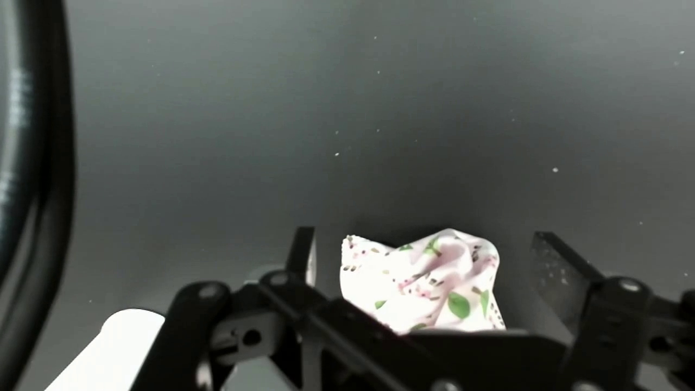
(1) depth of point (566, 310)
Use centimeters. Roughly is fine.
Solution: 13 centimeters.
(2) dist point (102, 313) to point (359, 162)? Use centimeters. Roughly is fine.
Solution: 25 centimeters.
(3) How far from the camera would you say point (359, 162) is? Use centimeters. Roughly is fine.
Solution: 24 centimeters.
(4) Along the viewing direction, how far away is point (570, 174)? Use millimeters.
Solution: 216 millimeters.
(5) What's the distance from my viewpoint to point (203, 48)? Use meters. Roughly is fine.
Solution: 0.23 meters.
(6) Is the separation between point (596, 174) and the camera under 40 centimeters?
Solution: Yes.
